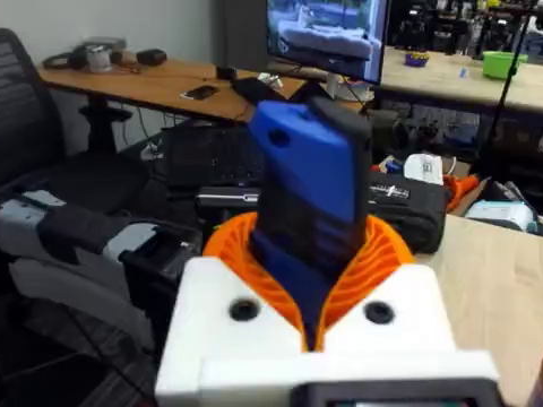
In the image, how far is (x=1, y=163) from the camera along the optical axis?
1.638 m

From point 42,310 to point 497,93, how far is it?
2.249 m

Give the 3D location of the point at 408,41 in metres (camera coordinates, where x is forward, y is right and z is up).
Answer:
(2.677, 0.910, 1.078)

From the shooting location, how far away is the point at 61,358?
147.2 centimetres

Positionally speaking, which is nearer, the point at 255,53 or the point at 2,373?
the point at 2,373

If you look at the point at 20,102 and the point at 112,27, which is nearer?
the point at 20,102

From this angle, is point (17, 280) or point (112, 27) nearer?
point (17, 280)

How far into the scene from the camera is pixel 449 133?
2.886m

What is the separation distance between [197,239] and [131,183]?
50.88 inches

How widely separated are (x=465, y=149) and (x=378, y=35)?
174.6 cm

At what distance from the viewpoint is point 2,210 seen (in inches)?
17.78

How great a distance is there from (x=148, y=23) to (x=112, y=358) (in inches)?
77.98

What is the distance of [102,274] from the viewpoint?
1.384ft

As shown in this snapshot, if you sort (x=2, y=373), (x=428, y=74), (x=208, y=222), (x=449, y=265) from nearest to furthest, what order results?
(x=208, y=222), (x=449, y=265), (x=2, y=373), (x=428, y=74)

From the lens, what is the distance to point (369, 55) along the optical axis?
1353 millimetres

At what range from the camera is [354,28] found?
135.4cm

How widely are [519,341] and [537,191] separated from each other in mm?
1787

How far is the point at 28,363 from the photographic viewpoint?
147.0 centimetres

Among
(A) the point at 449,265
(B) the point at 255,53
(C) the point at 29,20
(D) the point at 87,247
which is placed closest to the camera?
(D) the point at 87,247

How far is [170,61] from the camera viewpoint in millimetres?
2053

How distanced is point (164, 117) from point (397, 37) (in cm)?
168.6

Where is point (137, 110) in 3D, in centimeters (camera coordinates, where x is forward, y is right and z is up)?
(273.5, -86.4, 60.6)

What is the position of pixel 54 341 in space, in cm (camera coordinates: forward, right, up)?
(154.4, -77.4, -49.7)
